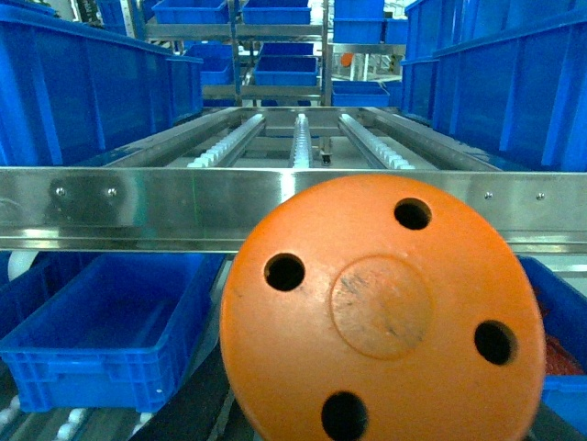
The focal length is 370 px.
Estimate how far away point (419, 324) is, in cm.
7.0
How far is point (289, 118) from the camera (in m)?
1.262
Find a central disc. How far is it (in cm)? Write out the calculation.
Position in the image: (380, 308)
Edges: (371, 257), (391, 359)
Size in the image = √((391 − 371)² + (359 − 257)²) = 104 px
Real size ≈ 1.9 cm
Depth = focal length × real size / size in the image = 370 × 1.9 / 104 = 6.8 cm
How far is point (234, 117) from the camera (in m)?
1.128
